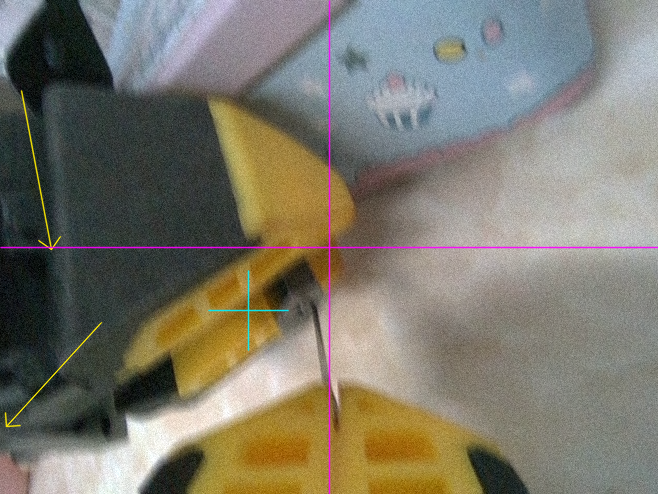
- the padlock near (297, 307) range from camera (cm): 11.5
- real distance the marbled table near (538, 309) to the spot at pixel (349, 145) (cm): 6.7
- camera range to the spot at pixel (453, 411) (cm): 10.5
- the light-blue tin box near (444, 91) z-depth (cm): 10.0
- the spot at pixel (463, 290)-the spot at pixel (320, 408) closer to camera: spot at pixel (320, 408)
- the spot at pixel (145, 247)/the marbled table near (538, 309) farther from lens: marbled table near (538, 309)
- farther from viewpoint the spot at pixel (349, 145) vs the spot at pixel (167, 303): spot at pixel (349, 145)
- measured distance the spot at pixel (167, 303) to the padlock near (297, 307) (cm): 4.8
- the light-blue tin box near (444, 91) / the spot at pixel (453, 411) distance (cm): 8.1
